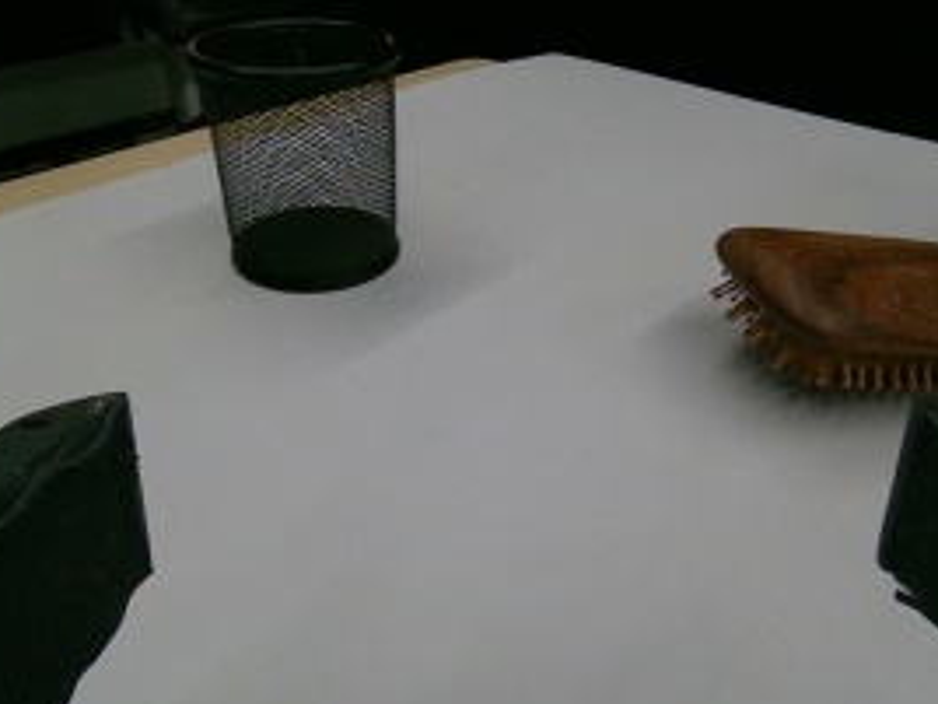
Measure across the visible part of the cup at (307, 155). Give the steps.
Actual size ≈ 7.6 cm
Opposite edges: (215, 155), (393, 155)
Apparent size = 393 - 215 = 178 px
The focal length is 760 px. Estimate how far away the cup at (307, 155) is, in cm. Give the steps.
Depth = focal length * actual size / apparent size = 760 * 7.6 / 178 = 32.4 cm
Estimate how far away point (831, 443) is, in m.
0.280
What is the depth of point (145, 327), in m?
0.329
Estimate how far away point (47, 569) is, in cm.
7.2
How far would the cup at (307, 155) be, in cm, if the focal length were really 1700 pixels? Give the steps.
Depth = focal length * actual size / apparent size = 1700 * 7.6 / 178 = 72.6 cm
